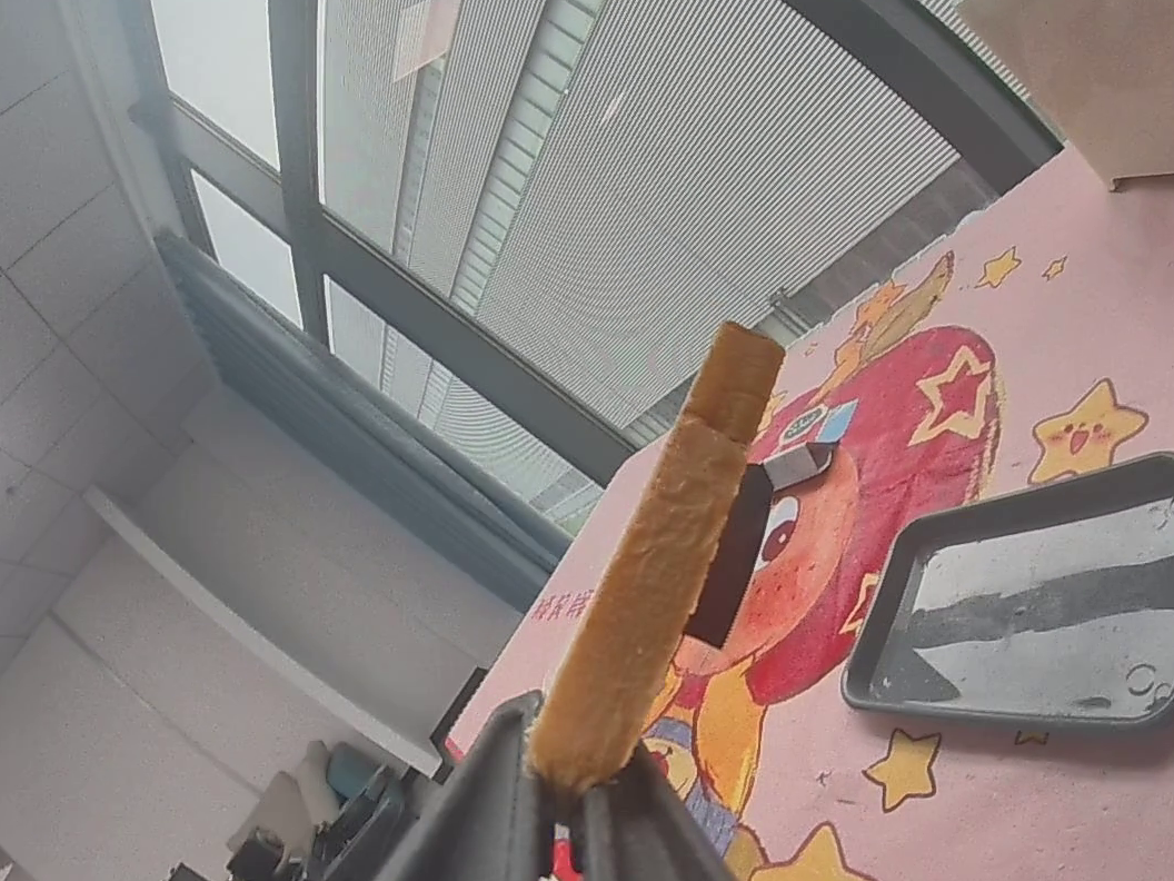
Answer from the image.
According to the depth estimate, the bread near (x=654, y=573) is seven centimetres from the camera.
